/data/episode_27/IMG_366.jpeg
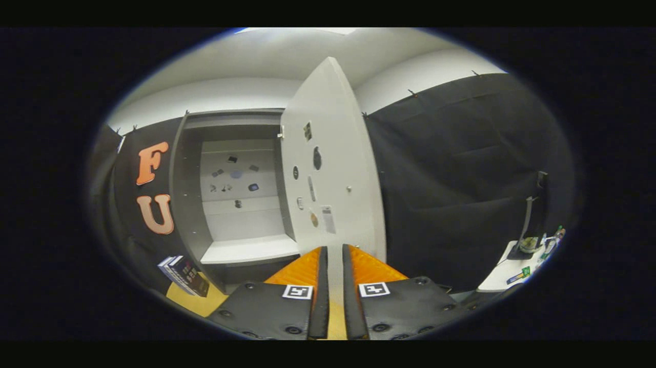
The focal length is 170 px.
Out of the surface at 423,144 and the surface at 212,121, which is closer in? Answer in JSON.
{"result": "surface at 212,121"}
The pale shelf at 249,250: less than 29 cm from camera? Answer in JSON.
{"result": false}
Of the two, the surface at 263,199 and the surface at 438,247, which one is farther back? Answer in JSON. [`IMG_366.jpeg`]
{"result": "surface at 438,247"}
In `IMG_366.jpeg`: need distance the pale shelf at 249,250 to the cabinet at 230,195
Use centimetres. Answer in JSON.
{"result_cm": 31.8}
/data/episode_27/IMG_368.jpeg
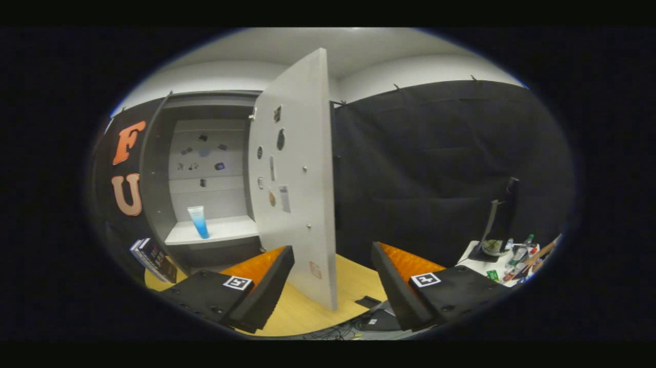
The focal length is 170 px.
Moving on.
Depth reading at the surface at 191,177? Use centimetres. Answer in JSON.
{"result_cm": 55.8}
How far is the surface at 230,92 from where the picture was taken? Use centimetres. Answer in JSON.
{"result_cm": 42.2}
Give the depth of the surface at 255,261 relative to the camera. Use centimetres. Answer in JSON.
{"result_cm": 10.9}
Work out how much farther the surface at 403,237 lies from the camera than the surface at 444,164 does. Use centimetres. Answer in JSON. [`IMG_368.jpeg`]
{"result_cm": 16.1}
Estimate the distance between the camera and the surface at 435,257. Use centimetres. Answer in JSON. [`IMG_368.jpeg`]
{"result_cm": 87.8}
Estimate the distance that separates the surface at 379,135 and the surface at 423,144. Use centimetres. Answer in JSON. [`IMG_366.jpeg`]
{"result_cm": 41.7}
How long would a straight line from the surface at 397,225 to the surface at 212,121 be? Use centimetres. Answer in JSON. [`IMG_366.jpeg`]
{"result_cm": 130.6}
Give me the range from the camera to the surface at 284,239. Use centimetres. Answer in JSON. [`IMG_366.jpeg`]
{"result_cm": 69.0}
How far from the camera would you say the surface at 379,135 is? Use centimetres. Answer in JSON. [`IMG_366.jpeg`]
{"result_cm": 132.3}
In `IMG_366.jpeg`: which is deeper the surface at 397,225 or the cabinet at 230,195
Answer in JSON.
{"result": "surface at 397,225"}
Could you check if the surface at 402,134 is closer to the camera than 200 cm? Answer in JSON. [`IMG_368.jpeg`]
{"result": true}
